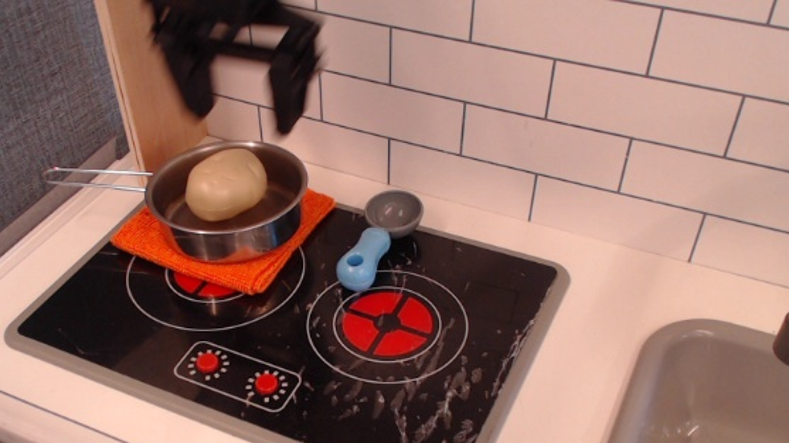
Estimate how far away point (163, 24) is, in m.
0.48
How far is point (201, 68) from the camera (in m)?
0.51
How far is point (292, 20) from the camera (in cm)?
45.9
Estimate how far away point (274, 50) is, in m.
0.47
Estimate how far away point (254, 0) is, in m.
0.46
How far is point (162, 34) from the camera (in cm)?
48.1
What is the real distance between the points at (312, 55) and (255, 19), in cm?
3.5
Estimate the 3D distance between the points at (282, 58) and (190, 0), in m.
0.07
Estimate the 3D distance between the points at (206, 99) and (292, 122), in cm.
6.5
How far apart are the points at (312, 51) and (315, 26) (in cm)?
1.4
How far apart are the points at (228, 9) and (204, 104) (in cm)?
7.8
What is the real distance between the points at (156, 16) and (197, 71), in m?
0.04
